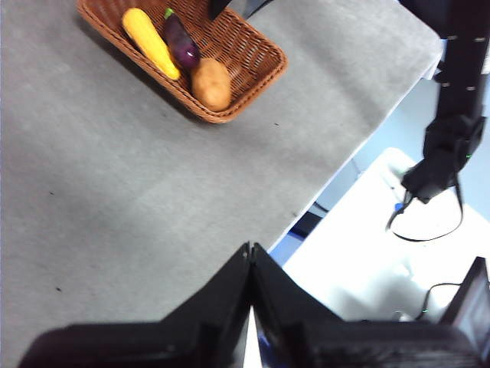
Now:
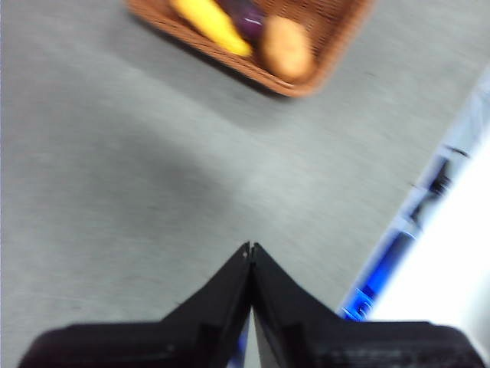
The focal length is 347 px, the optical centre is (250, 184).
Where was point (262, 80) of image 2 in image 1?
[188, 102]
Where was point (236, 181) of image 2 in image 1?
[144, 183]
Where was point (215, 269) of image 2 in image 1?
[105, 260]
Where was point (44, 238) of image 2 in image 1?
out of view
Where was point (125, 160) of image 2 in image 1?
[35, 143]
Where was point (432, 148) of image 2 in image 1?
[314, 190]
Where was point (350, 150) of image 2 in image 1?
[249, 178]
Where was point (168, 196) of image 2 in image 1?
[72, 185]
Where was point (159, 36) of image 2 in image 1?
[99, 45]
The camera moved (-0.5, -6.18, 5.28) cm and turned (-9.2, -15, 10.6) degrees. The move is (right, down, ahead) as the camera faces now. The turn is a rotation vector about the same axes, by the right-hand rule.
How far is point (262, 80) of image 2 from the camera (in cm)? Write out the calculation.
Match in image 1: (188, 102)
Lens distortion: small
Without the rotation = (188, 102) rotated by (9.2, 15, -10.6) degrees = (259, 47)
Shift in y = 47 - 80 = -33 px
Pixels from centre = 47 - 184 = -137 px
Depth = (focal length * move down - pixels from centre * move ahead) / shift = (347 * (-6.18) - (-137) * 5.28) / (-33) = (-2144.46 - (-723.36)) / (-33) = -1421.1 / (-33) = 43.1 cm
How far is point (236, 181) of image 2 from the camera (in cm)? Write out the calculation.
Match in image 1: (144, 183)
Lens distortion: small
Without the rotation = (144, 183) rotated by (9.2, 15, -10.6) degrees = (234, 139)
Shift in y = 139 - 181 = -42 px
Pixels from centre = 139 - 184 = -45 px
Depth = (focal length * move down - pixels from centre * move ahead) / shift = (347 * (-6.18) - (-45) * 5.28) / (-42) = (-2144.46 - (-237.6)) / (-42) = -1906.86 / (-42) = 45.4 cm
